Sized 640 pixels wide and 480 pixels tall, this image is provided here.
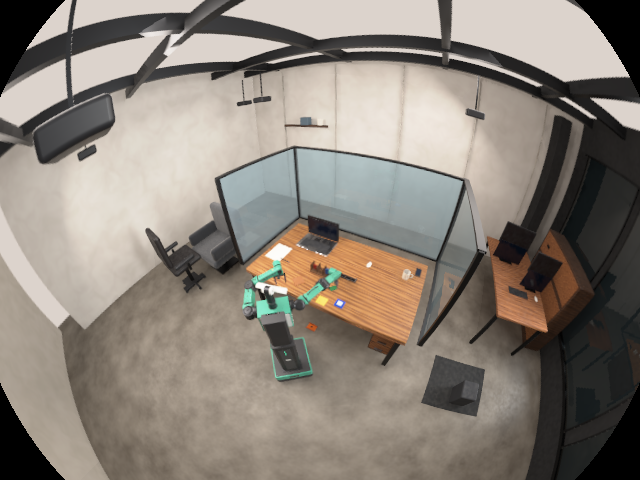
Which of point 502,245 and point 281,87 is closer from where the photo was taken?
point 502,245

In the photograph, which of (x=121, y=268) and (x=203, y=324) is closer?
(x=203, y=324)

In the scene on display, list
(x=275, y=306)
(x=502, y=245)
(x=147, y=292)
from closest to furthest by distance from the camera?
1. (x=275, y=306)
2. (x=502, y=245)
3. (x=147, y=292)

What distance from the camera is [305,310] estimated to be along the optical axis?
109.77 inches

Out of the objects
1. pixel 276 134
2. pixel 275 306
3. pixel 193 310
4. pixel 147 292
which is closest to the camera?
pixel 275 306

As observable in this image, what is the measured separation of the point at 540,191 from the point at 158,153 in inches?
266.12

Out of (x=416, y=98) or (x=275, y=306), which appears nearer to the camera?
(x=275, y=306)

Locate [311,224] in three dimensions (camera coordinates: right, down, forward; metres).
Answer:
(-0.112, -0.204, 2.769)

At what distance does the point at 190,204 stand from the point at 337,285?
143.13 inches

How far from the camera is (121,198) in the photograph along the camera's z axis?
2.457 meters

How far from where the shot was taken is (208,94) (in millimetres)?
3195

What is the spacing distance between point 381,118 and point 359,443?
4.714 m

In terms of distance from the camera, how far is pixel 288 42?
1.657 meters

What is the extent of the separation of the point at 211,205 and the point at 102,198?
2.092m

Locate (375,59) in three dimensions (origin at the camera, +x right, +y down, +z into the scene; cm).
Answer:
(86.3, -280.8, 236.0)

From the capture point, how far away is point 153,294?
9.410ft

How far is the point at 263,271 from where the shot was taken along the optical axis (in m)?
2.331

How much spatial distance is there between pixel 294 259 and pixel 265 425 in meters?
1.961

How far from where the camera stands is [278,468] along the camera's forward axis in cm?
115.6

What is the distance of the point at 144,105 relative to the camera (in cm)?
219.3

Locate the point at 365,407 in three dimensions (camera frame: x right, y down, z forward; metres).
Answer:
(0.484, 1.780, 1.715)

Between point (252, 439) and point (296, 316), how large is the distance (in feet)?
5.589

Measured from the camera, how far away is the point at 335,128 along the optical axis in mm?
3828
